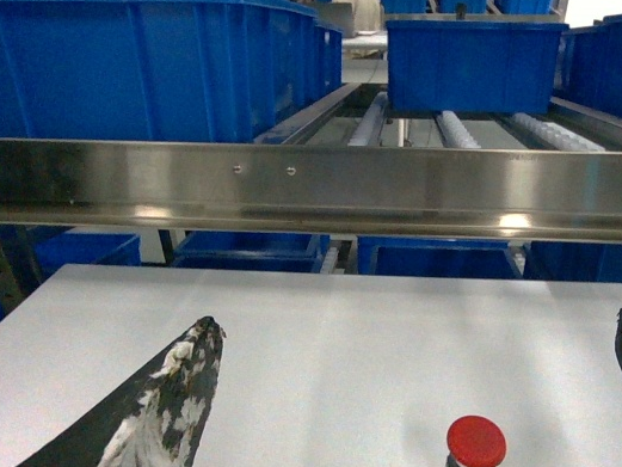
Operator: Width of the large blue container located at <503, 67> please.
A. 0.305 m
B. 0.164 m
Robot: B
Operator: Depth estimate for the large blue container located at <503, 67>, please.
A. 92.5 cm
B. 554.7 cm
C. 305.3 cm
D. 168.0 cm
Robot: A
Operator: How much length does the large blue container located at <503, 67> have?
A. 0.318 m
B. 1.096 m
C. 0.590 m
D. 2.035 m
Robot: A
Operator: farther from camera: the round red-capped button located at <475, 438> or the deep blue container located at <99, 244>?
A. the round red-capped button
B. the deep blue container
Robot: B
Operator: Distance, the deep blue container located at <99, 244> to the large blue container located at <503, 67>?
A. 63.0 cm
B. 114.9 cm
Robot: B
